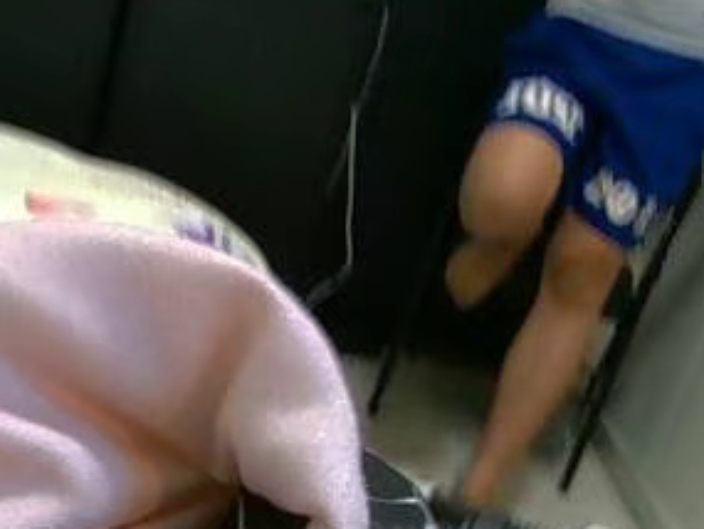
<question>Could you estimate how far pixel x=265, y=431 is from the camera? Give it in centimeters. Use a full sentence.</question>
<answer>The z-distance from the camera to pixel x=265, y=431 is 8.7 centimeters.</answer>
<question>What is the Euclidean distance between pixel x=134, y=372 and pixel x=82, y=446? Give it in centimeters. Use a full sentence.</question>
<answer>As the crow flies, pixel x=134, y=372 to pixel x=82, y=446 is 0.9 centimeters.</answer>
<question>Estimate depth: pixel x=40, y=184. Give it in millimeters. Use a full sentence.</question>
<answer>Pixel x=40, y=184 is at a depth of 978 millimeters.</answer>
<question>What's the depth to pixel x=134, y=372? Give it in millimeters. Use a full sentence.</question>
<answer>Pixel x=134, y=372 is at a depth of 95 millimeters.</answer>
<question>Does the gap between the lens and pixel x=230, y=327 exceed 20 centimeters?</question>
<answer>No</answer>
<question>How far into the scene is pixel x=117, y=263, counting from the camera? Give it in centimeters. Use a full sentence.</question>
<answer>Pixel x=117, y=263 lies at roughly 9.4 centimeters from the camera.</answer>
